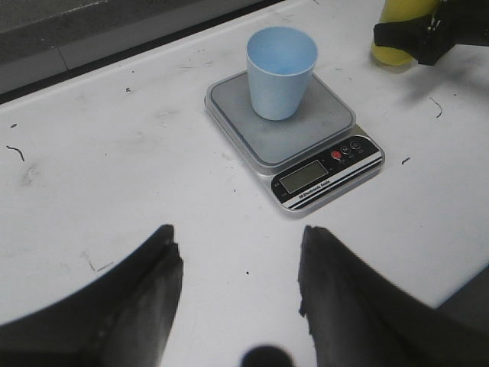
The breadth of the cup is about 7 cm.
